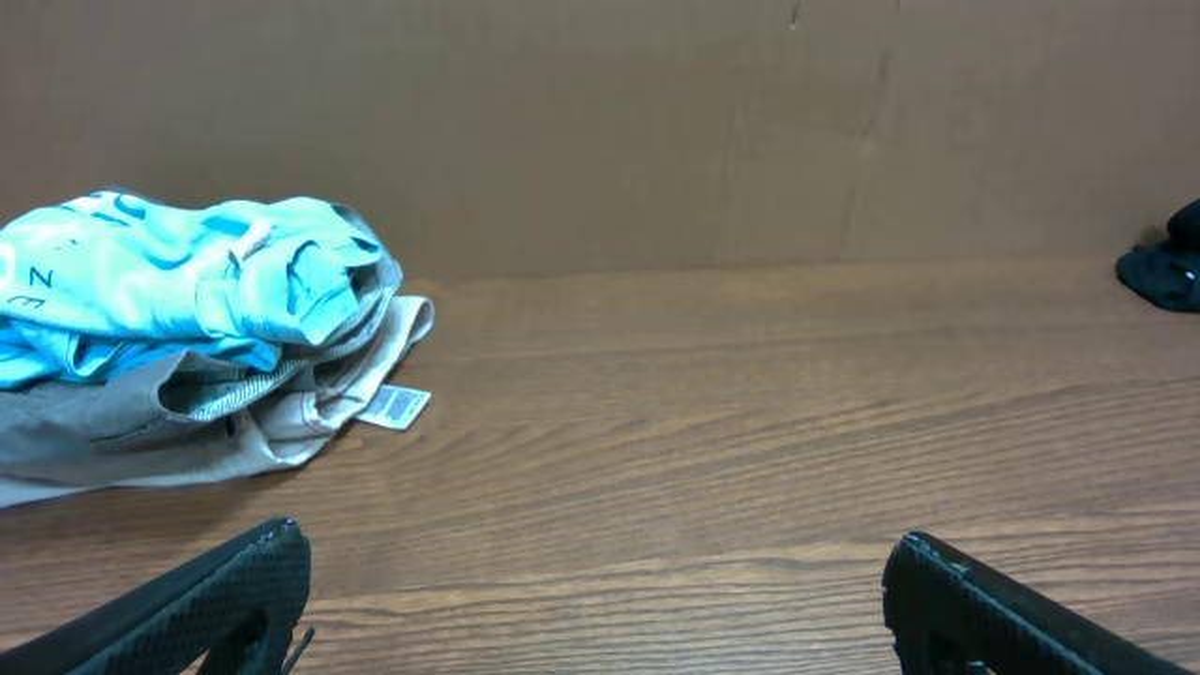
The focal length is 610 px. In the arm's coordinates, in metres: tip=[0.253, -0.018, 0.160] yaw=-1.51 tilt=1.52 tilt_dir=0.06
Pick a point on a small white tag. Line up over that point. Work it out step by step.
Small white tag: pixel (394, 409)
Where the gripper would land: below the image
Error right in the image: about -0.134 m
Error up in the image: about 0.268 m
Image right, in the arm's axes = (cos(yaw), sin(yaw)) = (cos(-1.51), sin(-1.51)) = (0.061, -0.998)
Image up, in the arm's axes = (-sin(yaw), cos(yaw)) = (0.998, 0.061)
Move = error right * image right + error up * image up = -0.134 * (0.061, -0.998) + 0.268 * (0.998, 0.061) = (0.259, 0.150) m
Target = tip + move = (0.253, -0.018) + (0.259, 0.150) = (0.512, 0.132) m
Distance to move = sqrt(0.259^2 + 0.150^2) = 0.299 m
Lined up to begin with (within 0.02 m)? 0.299 >= 0.02, so no
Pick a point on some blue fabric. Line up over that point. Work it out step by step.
Blue fabric: pixel (139, 280)
Where the gripper would land: below the image
Error right in the image: about -0.244 m
Error up in the image: about 0.226 m
Image right, in the arm's axes = (cos(yaw), sin(yaw)) = (cos(-1.51), sin(-1.51)) = (0.061, -0.998)
Image up, in the arm's axes = (-sin(yaw), cos(yaw)) = (0.998, 0.061)
Move = error right * image right + error up * image up = -0.244 * (0.061, -0.998) + 0.226 * (0.998, 0.061) = (0.211, 0.257) m
Target = tip + move = (0.253, -0.018) + (0.211, 0.257) = (0.464, 0.239) m
Distance to move = sqrt(0.211^2 + 0.257^2) = 0.333 m
Lined up to begin with (within 0.02 m)? 0.333 >= 0.02, so no
